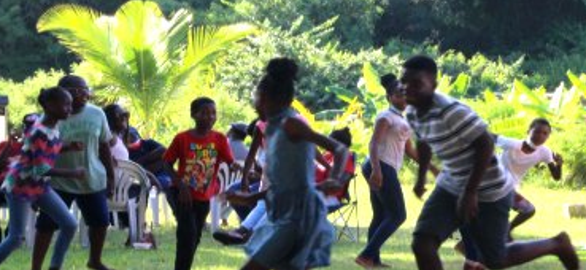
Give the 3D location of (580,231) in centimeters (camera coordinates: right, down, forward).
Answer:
(298, 100, 1640)

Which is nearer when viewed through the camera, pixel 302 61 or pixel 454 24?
pixel 302 61

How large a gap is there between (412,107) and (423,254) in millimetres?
756

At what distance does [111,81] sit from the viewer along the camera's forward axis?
77.6ft

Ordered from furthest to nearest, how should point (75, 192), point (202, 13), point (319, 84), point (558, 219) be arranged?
point (202, 13) > point (319, 84) > point (558, 219) > point (75, 192)

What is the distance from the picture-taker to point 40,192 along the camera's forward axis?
10.8 m

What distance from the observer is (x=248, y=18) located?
4884 centimetres

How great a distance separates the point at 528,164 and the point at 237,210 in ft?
8.48

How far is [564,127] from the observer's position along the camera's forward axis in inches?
929

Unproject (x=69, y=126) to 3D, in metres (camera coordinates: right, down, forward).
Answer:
(-1.57, -0.06, 11.22)

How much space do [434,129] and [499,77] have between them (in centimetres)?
3616

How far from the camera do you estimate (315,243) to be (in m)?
7.31

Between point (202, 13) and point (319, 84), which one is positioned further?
point (202, 13)

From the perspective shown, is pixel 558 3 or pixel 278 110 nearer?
pixel 278 110

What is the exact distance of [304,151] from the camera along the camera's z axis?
23.9 ft

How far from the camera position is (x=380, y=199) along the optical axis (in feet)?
38.8

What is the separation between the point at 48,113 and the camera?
10777 millimetres

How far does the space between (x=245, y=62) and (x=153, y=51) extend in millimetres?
15444

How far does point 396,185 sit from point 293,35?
112 ft

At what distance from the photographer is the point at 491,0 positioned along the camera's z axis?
56.6 meters

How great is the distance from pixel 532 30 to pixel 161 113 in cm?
3517

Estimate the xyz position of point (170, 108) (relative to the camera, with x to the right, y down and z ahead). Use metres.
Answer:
(-1.84, -0.40, 24.11)

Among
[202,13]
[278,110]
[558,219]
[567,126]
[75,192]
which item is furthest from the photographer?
[202,13]
